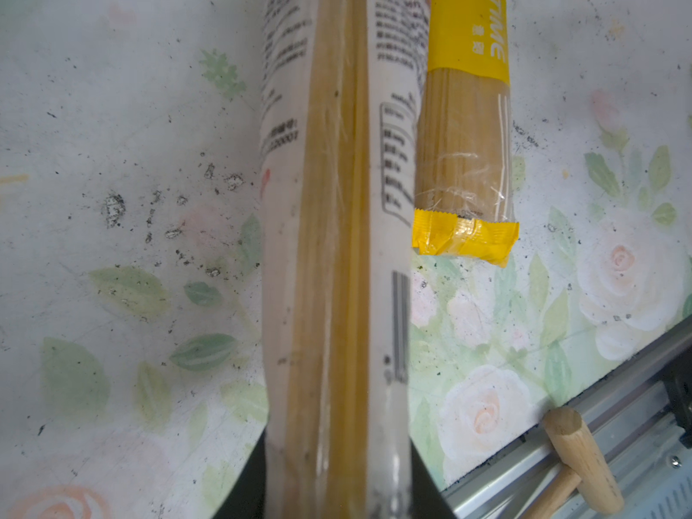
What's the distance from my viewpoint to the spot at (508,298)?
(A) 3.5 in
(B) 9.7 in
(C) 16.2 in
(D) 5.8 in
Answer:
B
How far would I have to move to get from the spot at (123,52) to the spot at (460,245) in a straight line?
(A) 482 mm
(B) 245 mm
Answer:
B
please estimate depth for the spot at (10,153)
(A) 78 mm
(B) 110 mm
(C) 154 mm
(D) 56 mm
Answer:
C
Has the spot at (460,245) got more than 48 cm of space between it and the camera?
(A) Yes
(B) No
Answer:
B
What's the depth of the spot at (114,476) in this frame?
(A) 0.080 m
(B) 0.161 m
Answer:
B
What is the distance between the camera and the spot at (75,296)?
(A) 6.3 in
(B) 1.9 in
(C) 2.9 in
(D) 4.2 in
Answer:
A
